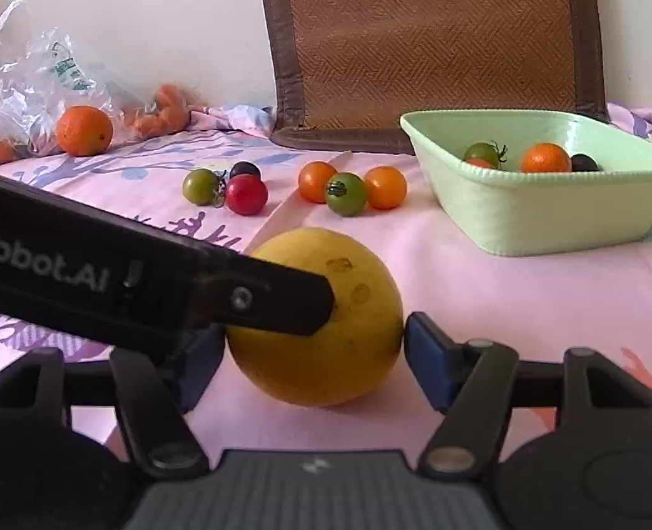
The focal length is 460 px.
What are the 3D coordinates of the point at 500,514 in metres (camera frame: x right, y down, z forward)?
(0.022, 0.032, 0.050)

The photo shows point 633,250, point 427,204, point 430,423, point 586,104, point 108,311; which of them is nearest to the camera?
point 108,311

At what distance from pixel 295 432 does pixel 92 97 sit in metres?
0.505

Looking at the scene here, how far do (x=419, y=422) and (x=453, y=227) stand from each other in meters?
0.154

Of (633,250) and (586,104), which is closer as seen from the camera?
(633,250)

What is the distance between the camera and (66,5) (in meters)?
0.581

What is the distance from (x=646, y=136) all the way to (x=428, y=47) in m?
0.264

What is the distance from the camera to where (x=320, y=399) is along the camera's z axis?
0.459 feet

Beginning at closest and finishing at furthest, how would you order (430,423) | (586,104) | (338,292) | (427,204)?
1. (338,292)
2. (430,423)
3. (427,204)
4. (586,104)

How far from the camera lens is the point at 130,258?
73mm

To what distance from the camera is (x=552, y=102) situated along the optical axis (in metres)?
0.452

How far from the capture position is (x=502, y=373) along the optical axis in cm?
8.4

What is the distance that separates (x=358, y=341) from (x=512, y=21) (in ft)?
1.455

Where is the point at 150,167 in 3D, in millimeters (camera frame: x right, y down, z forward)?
(-172, -93, 428)

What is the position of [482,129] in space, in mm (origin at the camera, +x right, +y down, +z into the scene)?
(131, -110, 363)

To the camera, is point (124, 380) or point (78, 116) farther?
point (78, 116)

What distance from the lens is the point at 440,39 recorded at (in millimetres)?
455

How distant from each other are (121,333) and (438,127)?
1.096 ft

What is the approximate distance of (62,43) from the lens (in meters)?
0.525

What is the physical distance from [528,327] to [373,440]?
0.092 metres

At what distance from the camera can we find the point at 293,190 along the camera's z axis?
35.6cm

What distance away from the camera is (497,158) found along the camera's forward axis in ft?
1.126

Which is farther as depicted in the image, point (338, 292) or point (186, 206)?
point (186, 206)
